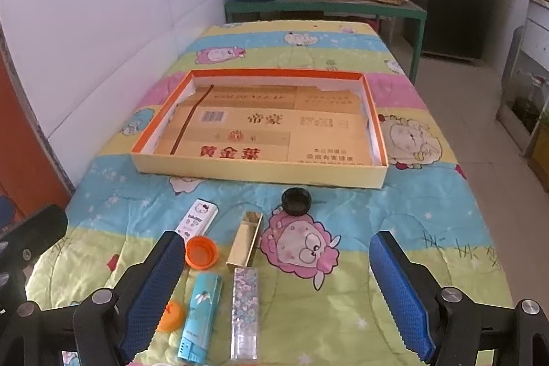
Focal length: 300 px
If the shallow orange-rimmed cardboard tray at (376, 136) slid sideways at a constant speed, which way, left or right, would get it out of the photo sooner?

right

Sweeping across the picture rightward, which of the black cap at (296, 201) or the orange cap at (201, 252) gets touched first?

the orange cap

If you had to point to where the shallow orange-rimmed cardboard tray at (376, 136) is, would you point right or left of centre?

right

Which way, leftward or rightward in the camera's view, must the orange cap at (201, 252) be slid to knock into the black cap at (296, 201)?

rightward

